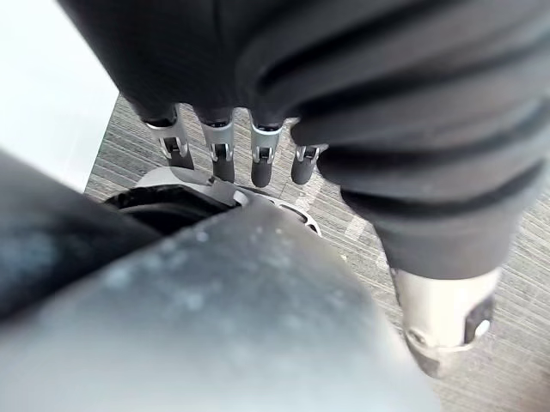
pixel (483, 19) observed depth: 0.04 metres
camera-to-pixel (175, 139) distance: 0.13 metres
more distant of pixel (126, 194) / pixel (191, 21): pixel (126, 194)
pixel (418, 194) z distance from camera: 0.06 metres
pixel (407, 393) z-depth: 0.07 metres
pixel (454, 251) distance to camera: 0.07 metres
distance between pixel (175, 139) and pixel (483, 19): 0.12 metres
